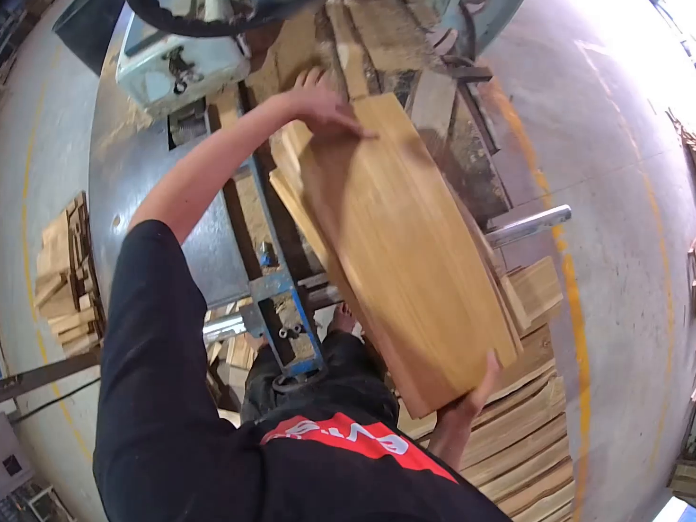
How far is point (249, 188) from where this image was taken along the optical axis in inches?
20.77

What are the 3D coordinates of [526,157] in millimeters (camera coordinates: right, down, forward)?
(1087, -649, 1467)

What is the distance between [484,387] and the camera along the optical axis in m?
0.376

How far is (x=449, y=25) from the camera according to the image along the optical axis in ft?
3.862

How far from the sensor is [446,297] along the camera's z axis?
40.6 centimetres

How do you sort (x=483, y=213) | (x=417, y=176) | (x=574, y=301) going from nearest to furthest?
(x=417, y=176)
(x=483, y=213)
(x=574, y=301)

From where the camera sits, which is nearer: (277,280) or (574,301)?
(277,280)

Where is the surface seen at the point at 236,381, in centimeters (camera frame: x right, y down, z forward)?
(-58.5, 61.4, 133.6)

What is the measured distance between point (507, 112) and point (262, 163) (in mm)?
1678

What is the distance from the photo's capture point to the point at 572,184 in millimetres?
1454

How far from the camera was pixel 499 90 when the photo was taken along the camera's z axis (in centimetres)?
147.6

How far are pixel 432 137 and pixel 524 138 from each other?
4.642 feet

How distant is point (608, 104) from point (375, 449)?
3002 millimetres

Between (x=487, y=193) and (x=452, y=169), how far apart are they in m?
0.092

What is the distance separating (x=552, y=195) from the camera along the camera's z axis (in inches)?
57.04

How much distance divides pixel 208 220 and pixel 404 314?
43.5 centimetres

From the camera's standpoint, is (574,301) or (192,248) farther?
(574,301)

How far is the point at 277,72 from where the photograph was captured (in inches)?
21.85

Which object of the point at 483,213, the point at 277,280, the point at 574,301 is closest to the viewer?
the point at 277,280

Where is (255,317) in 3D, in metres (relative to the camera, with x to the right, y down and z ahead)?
(-0.184, 0.111, 0.546)

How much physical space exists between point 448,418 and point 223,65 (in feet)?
2.524

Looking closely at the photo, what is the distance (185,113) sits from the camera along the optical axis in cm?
55.0
